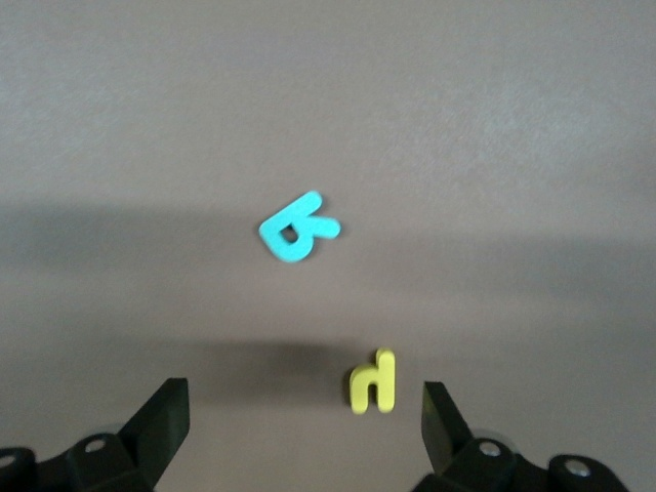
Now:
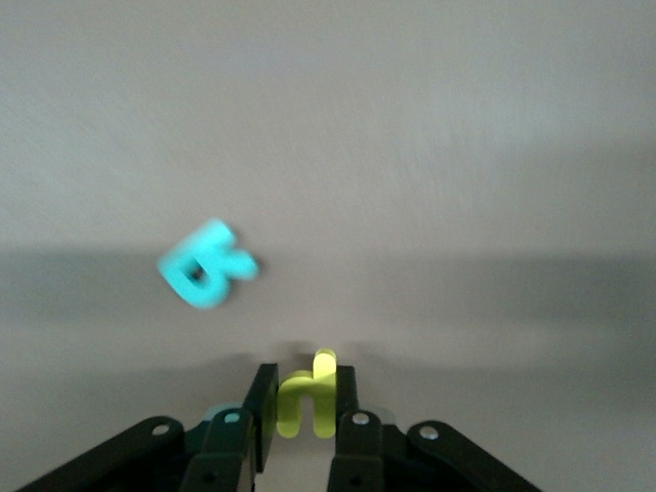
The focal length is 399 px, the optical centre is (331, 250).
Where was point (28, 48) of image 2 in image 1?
[153, 23]
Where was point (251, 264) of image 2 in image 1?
[335, 227]
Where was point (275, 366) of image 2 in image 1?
on the gripper
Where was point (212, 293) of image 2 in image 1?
[298, 249]
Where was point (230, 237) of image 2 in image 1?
[320, 204]
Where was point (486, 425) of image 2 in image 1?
[518, 377]
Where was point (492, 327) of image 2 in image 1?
[533, 295]
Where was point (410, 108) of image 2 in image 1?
[483, 99]
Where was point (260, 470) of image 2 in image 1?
on the gripper
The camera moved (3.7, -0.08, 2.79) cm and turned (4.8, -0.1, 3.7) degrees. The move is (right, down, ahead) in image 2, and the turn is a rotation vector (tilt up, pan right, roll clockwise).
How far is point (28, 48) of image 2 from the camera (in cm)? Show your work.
Match in image 1: (153, 23)
Lens distortion: small
Without the rotation = (153, 23) rotated by (-4.8, 0.1, -3.7) degrees = (148, 77)
Parallax in x = 148 − 28 = 120 px
Pixels from centre = 148 − 331 = -183 px
Depth = (focal length × move right − pixels from centre × move ahead) / parallax = (399 × 3.7 − (-183) × 2.79) / 120 = (1476.3 − (-510.57)) / 120 = 1986.87 / 120 = 16.6 cm
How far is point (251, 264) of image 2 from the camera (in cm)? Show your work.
Match in image 1: (335, 227)
Lens distortion: small
Without the rotation = (335, 227) rotated by (-4.8, 0.1, -3.7) degrees = (335, 260)
Parallax in x = 335 − 251 = 84 px
Pixels from centre = 335 − 331 = 4 px
Depth = (focal length × move right − pixels from centre × move ahead) / parallax = (399 × 3.7 − 4 × 2.79) / 84 = (1476.3 − 11.16) / 84 = 1465.14 / 84 = 17.4 cm
